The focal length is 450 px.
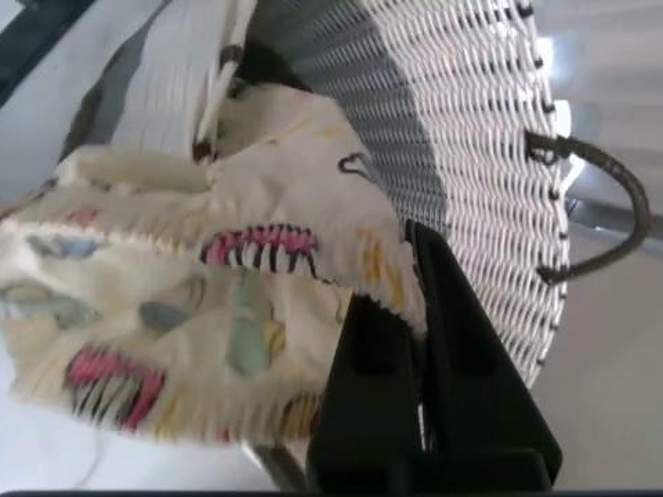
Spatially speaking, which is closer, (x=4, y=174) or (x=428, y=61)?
(x=428, y=61)

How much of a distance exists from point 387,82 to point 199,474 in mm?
710

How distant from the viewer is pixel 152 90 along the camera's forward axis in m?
0.23

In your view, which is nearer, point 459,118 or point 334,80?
point 459,118

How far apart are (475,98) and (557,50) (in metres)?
0.76

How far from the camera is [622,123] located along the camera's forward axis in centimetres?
103.5

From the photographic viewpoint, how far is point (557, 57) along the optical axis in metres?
0.96

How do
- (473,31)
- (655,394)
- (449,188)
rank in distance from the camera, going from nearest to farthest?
(473,31) → (449,188) → (655,394)

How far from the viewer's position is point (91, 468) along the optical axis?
0.67 m

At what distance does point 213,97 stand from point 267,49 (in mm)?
347

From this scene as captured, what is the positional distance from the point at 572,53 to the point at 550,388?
72.6cm

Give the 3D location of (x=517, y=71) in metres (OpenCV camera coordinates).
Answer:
(0.138, -0.132, 0.322)

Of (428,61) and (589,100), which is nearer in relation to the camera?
(428,61)

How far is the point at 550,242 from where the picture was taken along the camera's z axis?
0.39 m

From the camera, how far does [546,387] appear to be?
909 millimetres

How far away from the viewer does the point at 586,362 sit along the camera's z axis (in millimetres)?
893

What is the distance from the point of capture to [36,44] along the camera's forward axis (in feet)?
1.62

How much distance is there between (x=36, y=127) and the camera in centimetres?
52.7

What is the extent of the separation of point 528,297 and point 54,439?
2.097 ft

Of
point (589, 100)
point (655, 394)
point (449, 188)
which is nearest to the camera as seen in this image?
point (449, 188)

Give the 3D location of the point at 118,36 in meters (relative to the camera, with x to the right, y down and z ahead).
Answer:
(-0.252, -0.251, 0.546)

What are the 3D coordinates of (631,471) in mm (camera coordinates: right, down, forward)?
(553, 411, 774)
